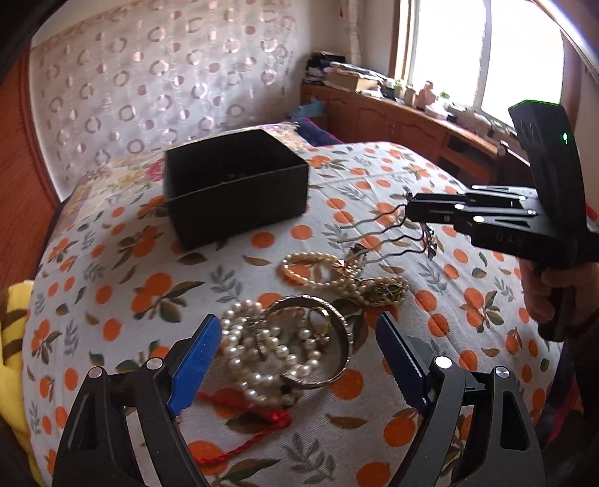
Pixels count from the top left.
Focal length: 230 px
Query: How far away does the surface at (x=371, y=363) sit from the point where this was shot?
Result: 13.4 centimetres
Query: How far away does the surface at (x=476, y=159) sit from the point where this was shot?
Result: 90.0 centimetres
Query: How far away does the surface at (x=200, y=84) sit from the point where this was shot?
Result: 138.6 centimetres
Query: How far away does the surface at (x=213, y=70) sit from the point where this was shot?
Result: 134.6 centimetres
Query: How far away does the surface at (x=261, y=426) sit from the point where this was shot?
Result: 10.5 centimetres
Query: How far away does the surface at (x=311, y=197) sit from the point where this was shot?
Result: 25.5 centimetres
